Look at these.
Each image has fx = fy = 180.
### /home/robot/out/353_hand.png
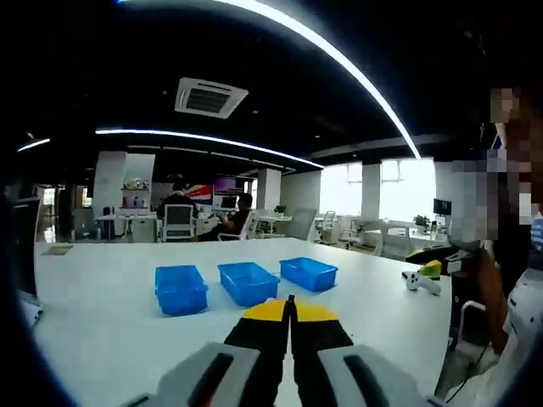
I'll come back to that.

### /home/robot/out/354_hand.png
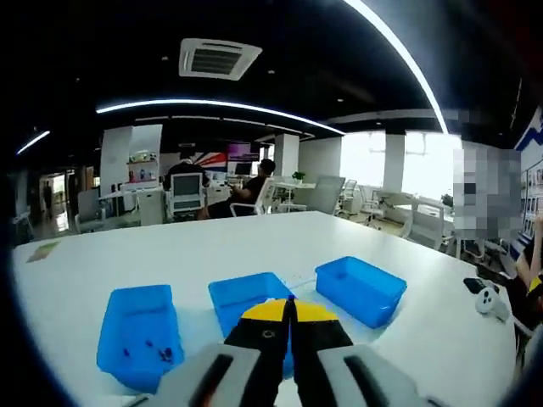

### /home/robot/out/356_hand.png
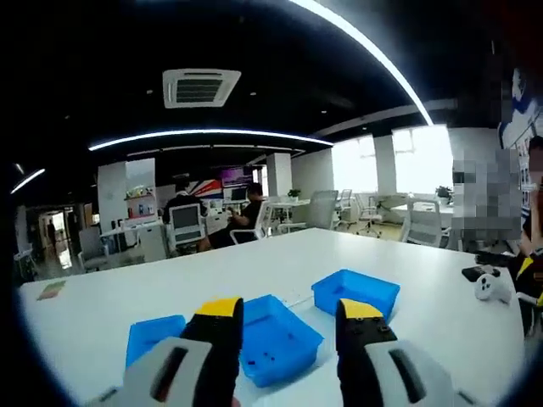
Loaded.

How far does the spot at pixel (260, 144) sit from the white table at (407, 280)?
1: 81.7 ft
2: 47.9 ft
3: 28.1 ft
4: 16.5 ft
4

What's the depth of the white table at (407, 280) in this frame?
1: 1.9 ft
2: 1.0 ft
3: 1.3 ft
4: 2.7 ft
3

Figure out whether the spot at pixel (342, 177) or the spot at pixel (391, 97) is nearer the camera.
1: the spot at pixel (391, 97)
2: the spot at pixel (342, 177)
1

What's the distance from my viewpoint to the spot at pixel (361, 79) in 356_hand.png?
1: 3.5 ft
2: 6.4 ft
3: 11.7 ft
2

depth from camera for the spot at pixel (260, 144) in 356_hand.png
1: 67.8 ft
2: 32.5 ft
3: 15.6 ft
3

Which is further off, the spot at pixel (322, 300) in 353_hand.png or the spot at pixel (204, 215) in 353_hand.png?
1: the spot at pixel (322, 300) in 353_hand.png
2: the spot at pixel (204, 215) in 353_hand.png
2

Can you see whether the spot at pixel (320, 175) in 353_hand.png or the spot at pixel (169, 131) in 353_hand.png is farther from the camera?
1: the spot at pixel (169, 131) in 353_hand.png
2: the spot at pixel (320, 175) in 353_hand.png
2

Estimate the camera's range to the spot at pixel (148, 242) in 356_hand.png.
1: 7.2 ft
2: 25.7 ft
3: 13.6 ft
1

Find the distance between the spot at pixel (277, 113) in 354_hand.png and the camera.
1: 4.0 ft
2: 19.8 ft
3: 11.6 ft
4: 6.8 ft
3

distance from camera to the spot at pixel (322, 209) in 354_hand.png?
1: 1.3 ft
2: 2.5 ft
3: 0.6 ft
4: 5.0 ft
4

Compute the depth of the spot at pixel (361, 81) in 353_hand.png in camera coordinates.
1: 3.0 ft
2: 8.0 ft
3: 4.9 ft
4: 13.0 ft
3

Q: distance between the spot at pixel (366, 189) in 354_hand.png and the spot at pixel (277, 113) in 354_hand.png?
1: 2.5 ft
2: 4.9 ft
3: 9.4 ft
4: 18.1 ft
3

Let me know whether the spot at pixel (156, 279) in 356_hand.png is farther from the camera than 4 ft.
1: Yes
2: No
2

